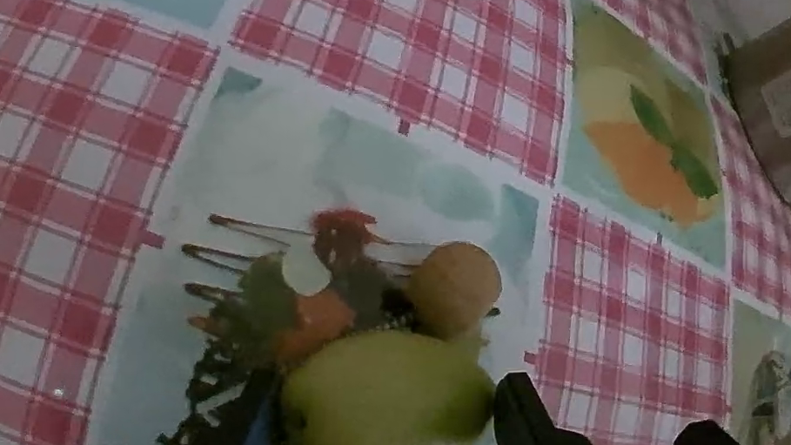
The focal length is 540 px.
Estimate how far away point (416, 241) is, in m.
0.16
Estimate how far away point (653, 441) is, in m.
0.18
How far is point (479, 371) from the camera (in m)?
0.12
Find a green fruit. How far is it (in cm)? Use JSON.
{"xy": [388, 426], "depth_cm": 10.2}
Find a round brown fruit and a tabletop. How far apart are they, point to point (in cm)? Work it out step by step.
Round brown fruit: at (456, 286), depth ≈ 13.7 cm
Tabletop: at (374, 37), depth ≈ 17.0 cm
Difference across the image ≈ 8.3 cm
Depth difference = 17.0 - 13.7 = 3.3 cm
Straight-line distance = √(difference across the image² + depth difference²) = √(8.3² + 3.3²) = 8.9 cm
